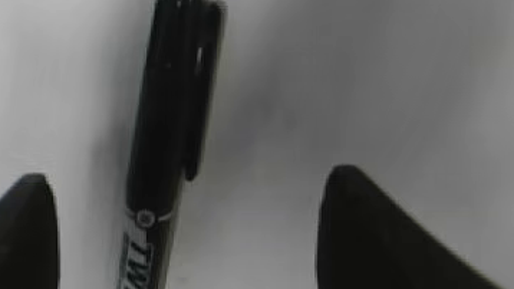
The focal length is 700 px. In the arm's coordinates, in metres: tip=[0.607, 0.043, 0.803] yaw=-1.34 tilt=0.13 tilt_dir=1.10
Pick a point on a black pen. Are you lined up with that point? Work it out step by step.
Black pen: pixel (185, 36)
Spot straight below the gripper: (201, 153)
Offset right in the picture ≈ -0.003 m
Offset up in the picture ≈ 0.026 m
Picture right, in the arm's axes = (cos(yaw), sin(yaw)) = (cos(-1.34), sin(-1.34)) = (0.229, -0.973)
Picture up, in the arm's axes = (-sin(yaw), cos(yaw)) = (0.973, 0.229)
Move = offset right × picture right + offset up × picture up = -0.003 × (0.229, -0.973) + 0.026 × (0.973, 0.229) = (0.025, 0.009) m
Goal = tip + move = (0.607, 0.043) + (0.025, 0.009) = (0.632, 0.052) m
Distance to move = √(0.025² + 0.009²) = 0.027 m
Lined up (within 0.02 m)? 0.027 ≥ 0.02, so no
